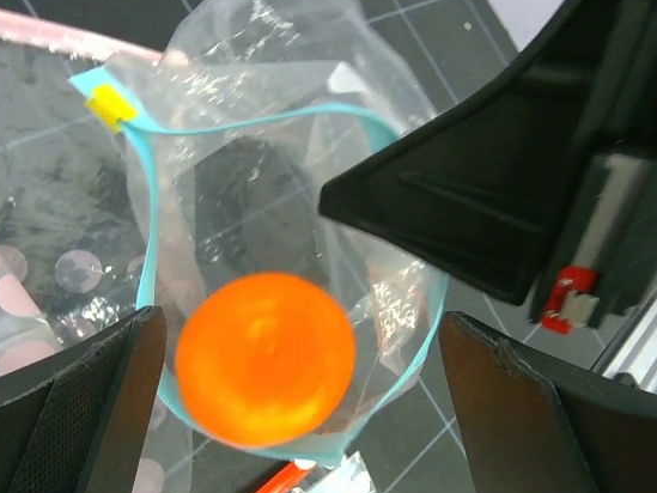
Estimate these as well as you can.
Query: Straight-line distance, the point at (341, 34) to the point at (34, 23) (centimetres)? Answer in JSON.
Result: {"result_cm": 23.7}
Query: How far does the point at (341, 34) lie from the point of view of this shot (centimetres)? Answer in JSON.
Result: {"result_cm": 41.6}
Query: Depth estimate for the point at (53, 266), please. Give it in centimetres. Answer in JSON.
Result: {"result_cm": 26.7}
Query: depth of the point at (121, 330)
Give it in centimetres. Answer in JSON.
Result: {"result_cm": 11.7}
